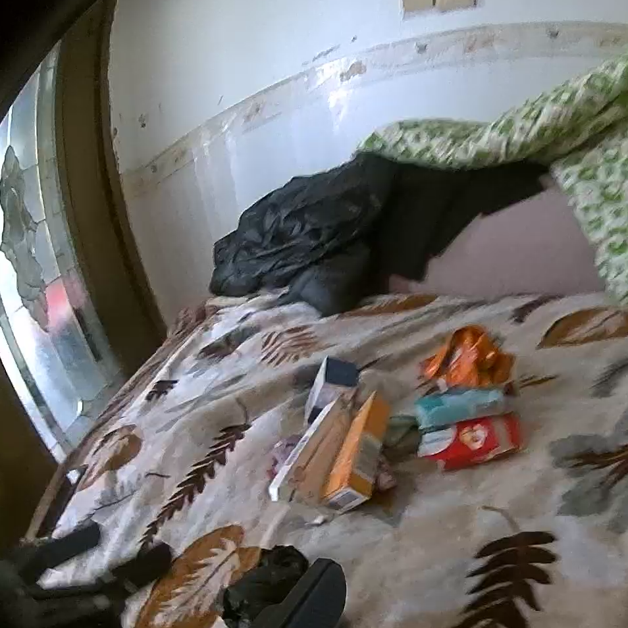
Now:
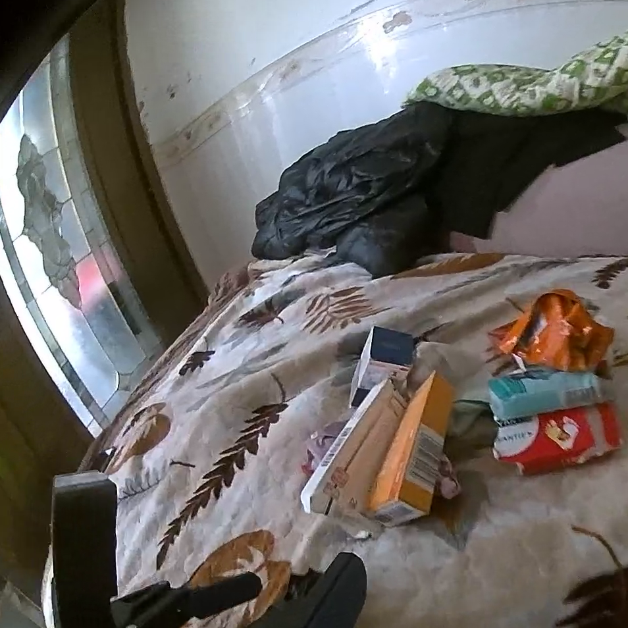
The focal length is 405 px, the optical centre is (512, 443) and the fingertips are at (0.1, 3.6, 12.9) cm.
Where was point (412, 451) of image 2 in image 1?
[357, 451]
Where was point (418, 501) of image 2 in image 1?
[362, 488]
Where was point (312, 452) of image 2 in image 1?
[276, 457]
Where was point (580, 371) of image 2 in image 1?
[487, 388]
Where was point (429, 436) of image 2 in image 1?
[370, 440]
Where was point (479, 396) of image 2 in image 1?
[409, 412]
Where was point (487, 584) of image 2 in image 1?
[415, 550]
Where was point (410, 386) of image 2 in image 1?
[355, 405]
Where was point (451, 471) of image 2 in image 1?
[387, 468]
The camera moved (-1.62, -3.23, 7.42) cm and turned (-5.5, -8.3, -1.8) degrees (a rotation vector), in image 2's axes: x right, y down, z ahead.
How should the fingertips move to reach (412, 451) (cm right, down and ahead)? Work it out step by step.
Same point in image 1: (357, 451)
Lens distortion: small
With the camera's turn undone = (357, 451) rotated by (5.5, 8.3, 1.8) degrees = (421, 409)
Parallax in y = 409 - 451 = -42 px
Pixels from centre = 409 - 443 = -34 px
Depth = (focal length · move down - pixels from centre · move ahead) / parallax = (405 · (-3.23) - (-34) · 7.42) / (-42) = (-1308.15 - (-252.28)) / (-42) = -1055.87 / (-42) = 25.1 cm
Right of the camera ≈ -6.4 cm
Down from the camera ≈ 0.5 cm
From the fingertips = (right, down, depth) - fingertips = (-6.4, 0.5, 25.1) - (0.1, 3.6, 12.9) = (-6.5, -3.1, 12.2) cm
Between the fingers? no
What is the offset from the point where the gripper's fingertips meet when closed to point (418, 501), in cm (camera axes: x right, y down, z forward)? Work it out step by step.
Same point in image 1: (362, 488)
Lens distortion: small
With the camera's turn undone = (362, 488) rotated by (5.5, 8.3, 1.8) degrees = (426, 444)
Parallax in y = 444 - 501 = -57 px
Pixels from centre = 444 - 443 = 1 px
Depth = (focal length · move down - pixels from centre · move ahead) / parallax = (405 · (-3.23) - 1 · 7.42) / (-57) = (-1308.15 - 7.42) / (-57) = -1315.57 / (-57) = 23.1 cm
Right of the camera ≈ -5.5 cm
Down from the camera ≈ 3.5 cm
From the fingertips = (right, down, depth) - fingertips = (-5.5, 3.5, 23.1) - (0.1, 3.6, 12.9) = (-5.6, -0.1, 10.2) cm
Between the fingers? no
